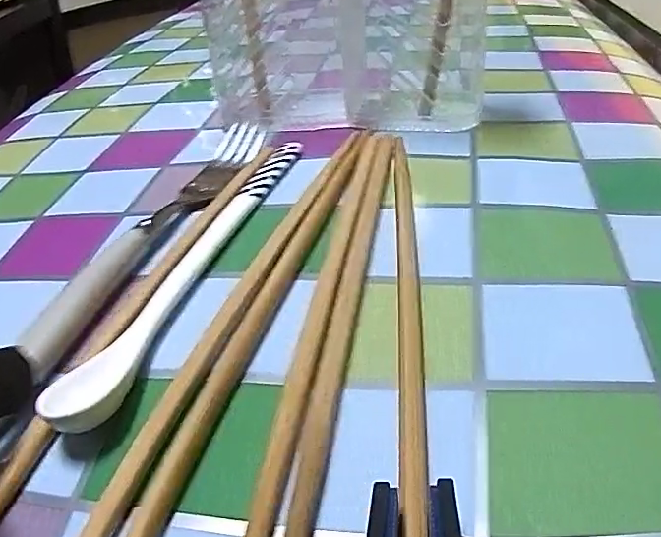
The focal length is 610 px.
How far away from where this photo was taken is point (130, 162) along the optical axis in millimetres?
308

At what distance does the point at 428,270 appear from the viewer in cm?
20.0

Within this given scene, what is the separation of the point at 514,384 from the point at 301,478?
6.2 centimetres

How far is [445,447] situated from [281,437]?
4.0 cm

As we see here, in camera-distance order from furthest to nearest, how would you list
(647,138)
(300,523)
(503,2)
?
(503,2), (647,138), (300,523)

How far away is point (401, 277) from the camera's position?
0.195 m

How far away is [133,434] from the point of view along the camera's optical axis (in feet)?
0.503

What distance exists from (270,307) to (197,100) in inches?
9.30

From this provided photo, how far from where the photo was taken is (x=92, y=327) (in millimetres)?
192

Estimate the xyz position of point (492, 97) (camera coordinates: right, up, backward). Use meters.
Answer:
(0.091, 0.101, -0.333)

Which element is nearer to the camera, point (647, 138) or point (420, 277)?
point (420, 277)

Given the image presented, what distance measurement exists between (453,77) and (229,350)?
7.44 inches

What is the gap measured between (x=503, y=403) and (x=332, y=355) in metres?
0.048

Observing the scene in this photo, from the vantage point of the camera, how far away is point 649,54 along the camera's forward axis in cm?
44.5

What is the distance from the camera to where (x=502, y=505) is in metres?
0.124

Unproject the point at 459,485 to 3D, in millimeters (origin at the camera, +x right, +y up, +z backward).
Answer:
(29, -49, -130)

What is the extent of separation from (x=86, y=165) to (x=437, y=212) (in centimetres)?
19.8

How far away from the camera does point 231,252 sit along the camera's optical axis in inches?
8.66

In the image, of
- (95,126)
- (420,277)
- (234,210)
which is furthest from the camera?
(95,126)

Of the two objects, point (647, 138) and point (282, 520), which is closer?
point (282, 520)

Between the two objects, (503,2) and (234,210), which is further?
(503,2)

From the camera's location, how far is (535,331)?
16.9cm

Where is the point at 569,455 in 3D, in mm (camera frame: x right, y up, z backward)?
(57, -44, -131)
